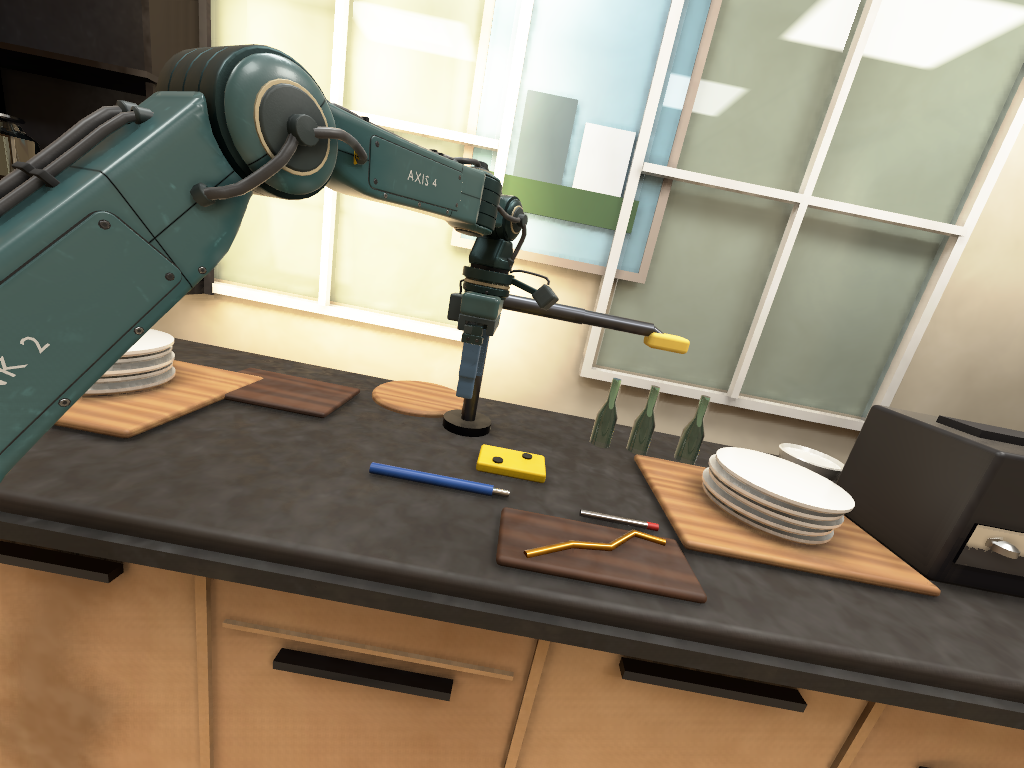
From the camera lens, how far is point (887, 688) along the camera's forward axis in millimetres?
515

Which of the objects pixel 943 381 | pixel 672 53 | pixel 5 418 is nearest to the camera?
pixel 5 418

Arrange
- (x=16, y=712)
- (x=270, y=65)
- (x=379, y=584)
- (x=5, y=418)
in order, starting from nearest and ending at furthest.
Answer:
(x=5, y=418)
(x=270, y=65)
(x=379, y=584)
(x=16, y=712)

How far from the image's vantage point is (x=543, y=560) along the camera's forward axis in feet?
1.83

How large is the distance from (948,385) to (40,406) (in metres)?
2.64

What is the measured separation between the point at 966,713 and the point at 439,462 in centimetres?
83.4

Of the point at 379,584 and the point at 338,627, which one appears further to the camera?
the point at 338,627

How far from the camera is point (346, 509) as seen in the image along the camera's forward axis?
60.5 centimetres

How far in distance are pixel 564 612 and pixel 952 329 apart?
2.20 meters

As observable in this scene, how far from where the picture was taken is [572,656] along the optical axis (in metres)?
0.58

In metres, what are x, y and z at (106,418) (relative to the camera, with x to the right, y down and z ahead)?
(-0.691, 0.059, 0.681)

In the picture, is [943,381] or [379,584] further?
[943,381]

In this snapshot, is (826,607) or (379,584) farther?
(826,607)

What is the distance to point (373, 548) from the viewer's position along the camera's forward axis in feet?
1.77

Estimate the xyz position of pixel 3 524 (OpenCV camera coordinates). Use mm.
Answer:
(-639, 176, 501)

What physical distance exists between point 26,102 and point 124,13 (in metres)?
0.54

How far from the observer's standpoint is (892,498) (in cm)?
80.9

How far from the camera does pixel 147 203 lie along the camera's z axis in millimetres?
192

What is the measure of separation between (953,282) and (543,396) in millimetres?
1740

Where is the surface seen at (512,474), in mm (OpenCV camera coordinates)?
(1, 178, 787)

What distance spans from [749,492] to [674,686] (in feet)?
1.14

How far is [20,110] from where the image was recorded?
1.54 m

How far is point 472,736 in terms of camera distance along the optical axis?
62.9cm
